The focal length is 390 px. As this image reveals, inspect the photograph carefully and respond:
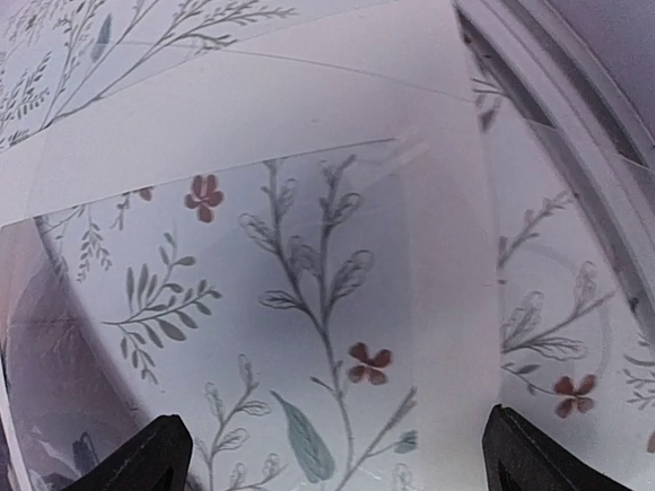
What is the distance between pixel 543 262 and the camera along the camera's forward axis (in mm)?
93

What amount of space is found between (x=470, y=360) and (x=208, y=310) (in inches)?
3.41

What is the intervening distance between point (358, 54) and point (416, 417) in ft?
0.37

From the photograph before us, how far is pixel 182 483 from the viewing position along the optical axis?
8.8 cm

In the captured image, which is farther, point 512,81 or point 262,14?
point 262,14

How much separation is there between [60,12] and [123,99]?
134 millimetres

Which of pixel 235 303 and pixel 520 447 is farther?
pixel 235 303

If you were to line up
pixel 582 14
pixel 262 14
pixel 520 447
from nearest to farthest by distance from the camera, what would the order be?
1. pixel 520 447
2. pixel 582 14
3. pixel 262 14

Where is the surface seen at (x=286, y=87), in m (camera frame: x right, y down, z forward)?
(-0.014, -0.053, 0.121)

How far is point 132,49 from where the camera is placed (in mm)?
151

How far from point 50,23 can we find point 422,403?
1.026 ft

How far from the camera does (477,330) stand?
0.10 metres

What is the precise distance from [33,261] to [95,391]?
0.08 m

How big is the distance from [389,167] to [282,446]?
9.6 cm

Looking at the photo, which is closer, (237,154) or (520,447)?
(520,447)

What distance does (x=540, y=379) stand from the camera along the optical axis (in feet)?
0.30

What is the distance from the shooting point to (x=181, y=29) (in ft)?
0.46

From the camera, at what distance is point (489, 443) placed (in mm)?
90

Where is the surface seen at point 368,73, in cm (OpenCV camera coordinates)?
(1.3, -5.4, 11.2)

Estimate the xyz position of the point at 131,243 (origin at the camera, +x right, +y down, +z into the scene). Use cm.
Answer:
(-7.9, -0.1, 14.3)

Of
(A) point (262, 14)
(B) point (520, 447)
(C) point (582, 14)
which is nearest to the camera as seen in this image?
(B) point (520, 447)

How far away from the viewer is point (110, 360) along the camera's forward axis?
0.477 ft

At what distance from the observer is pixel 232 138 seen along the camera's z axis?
12.8 centimetres
